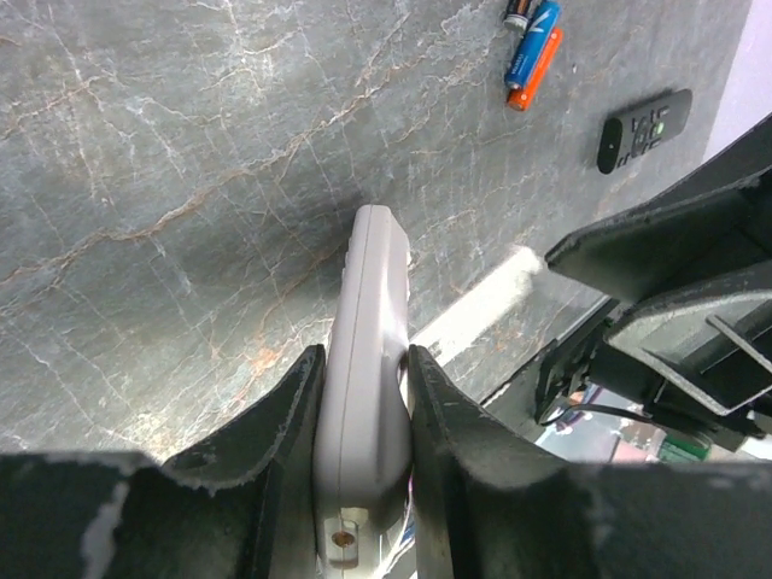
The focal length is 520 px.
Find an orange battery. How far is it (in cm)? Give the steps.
Pixel: (522, 95)
Opposite edges: (513, 107), (563, 33)
Span in pixels = √((563 - 513)² + (107 - 33)²) = 89 px
Physical span ≈ 4.6 cm
Distance from the camera = focal length · physical span / span in pixels = 520 · 4.6 / 89 = 26.9 cm
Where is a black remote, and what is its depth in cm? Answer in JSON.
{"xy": [650, 123], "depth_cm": 39.0}
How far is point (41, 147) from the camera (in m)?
0.124
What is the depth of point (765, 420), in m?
0.292
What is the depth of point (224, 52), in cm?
14.8
